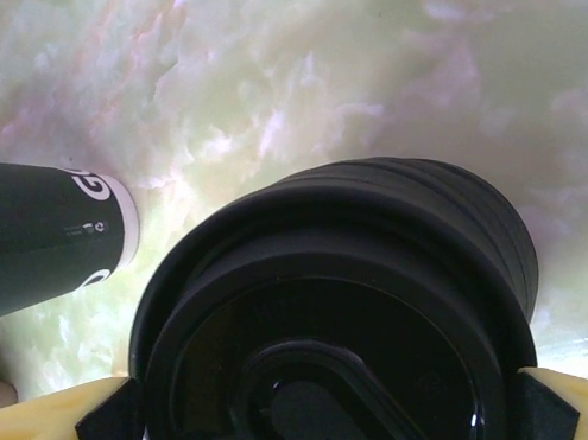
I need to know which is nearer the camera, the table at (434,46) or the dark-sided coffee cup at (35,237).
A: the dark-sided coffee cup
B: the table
B: the table
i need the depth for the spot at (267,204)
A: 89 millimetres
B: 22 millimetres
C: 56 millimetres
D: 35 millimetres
A: 89 millimetres
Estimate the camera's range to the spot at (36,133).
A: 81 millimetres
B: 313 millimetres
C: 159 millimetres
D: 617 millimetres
B: 313 millimetres
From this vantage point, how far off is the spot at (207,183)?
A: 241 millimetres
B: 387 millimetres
A: 241 millimetres
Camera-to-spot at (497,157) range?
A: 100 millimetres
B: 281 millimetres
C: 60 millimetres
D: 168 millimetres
D: 168 millimetres
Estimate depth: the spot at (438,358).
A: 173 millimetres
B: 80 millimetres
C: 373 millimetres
B: 80 millimetres
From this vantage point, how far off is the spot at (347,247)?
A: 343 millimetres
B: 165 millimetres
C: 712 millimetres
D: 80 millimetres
D: 80 millimetres
